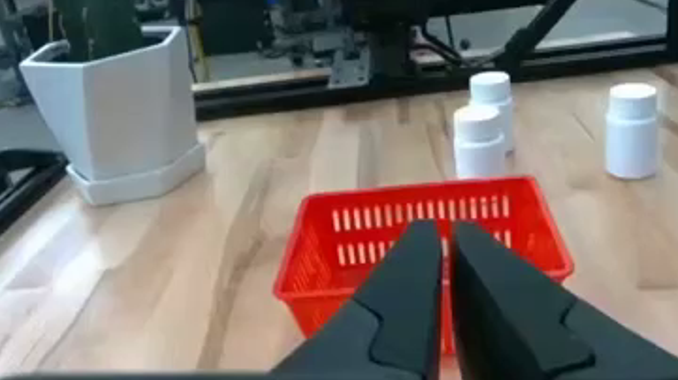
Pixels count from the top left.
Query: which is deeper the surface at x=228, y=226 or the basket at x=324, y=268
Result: The surface at x=228, y=226.
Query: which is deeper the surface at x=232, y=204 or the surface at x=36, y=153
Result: The surface at x=36, y=153.
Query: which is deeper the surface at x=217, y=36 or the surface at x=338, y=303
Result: The surface at x=217, y=36.
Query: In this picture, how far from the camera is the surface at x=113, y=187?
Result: Approximately 23.0 in.
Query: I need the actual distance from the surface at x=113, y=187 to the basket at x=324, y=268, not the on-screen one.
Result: Approximately 10.8 in.
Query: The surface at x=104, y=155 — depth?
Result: Approximately 22.4 in.
